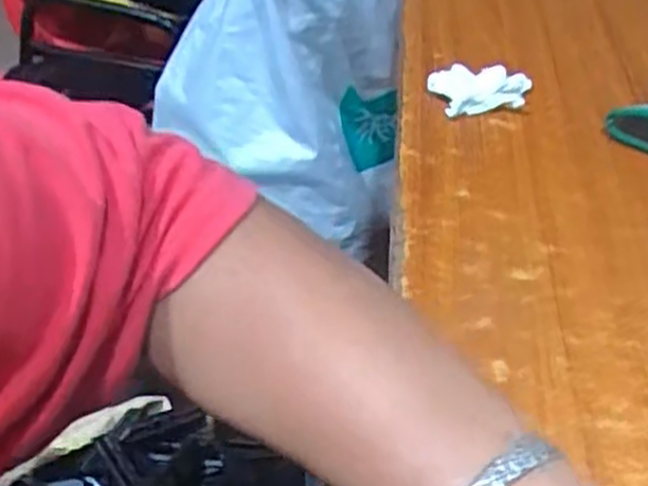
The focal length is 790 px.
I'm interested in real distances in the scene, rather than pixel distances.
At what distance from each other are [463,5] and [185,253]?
497mm

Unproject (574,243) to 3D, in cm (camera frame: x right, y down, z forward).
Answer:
(15.1, 0.0, 47.2)

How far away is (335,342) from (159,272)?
0.064 metres

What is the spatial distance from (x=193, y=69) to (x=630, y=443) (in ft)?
2.186

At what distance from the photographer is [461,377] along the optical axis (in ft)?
0.845

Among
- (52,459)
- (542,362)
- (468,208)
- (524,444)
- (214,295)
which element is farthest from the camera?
(52,459)

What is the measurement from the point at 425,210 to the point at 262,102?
1.329 ft

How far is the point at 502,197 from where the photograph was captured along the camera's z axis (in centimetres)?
49.8

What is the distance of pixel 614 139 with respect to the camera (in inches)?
22.12

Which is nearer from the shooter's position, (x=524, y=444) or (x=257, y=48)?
(x=524, y=444)

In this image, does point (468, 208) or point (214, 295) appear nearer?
point (214, 295)

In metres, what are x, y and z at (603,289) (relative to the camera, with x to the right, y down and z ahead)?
(0.158, 0.026, 0.441)

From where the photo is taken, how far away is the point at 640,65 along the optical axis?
25.89 inches

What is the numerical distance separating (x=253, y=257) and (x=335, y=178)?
563mm

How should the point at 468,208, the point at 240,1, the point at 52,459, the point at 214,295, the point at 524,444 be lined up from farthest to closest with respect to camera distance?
the point at 240,1 > the point at 52,459 > the point at 468,208 > the point at 214,295 > the point at 524,444

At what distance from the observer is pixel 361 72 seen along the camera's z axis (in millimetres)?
813

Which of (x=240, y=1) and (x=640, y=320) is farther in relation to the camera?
(x=240, y=1)

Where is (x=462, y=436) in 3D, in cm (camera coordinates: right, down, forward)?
(4.2, 5.9, 24.0)

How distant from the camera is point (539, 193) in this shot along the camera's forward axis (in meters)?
0.501

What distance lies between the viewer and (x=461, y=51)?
0.627 m

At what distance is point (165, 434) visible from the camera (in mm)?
771

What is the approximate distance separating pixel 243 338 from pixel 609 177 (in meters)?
0.348

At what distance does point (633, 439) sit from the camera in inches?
14.11
